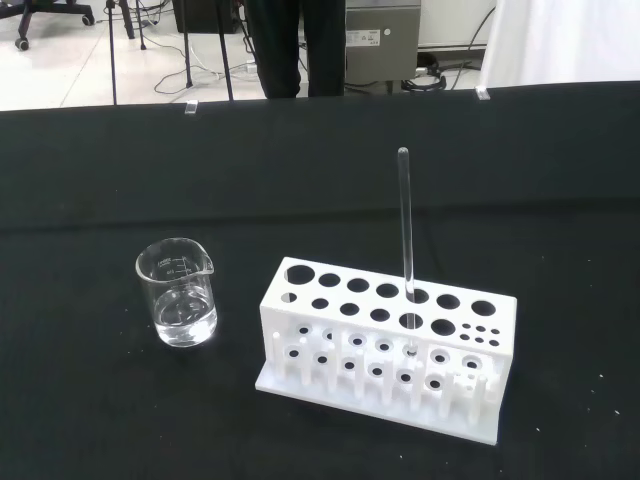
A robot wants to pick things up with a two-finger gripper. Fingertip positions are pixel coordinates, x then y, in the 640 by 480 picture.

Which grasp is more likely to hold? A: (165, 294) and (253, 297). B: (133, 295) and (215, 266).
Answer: B

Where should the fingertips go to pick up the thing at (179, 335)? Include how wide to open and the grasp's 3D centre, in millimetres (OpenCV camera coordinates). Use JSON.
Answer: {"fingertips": [[131, 291], [220, 268]], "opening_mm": 90, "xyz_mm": [-149, 40, 622]}

